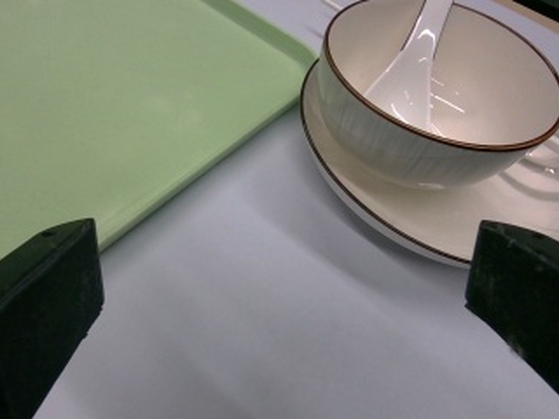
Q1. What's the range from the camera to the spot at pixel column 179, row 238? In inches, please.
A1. 7.4

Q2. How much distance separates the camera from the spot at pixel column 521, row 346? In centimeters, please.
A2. 8.0

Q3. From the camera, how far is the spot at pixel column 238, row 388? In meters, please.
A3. 0.156

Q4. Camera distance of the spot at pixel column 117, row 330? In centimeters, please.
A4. 15.8

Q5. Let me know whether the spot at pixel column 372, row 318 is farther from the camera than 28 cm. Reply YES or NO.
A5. NO

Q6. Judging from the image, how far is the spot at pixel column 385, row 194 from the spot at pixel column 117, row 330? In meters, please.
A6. 0.146

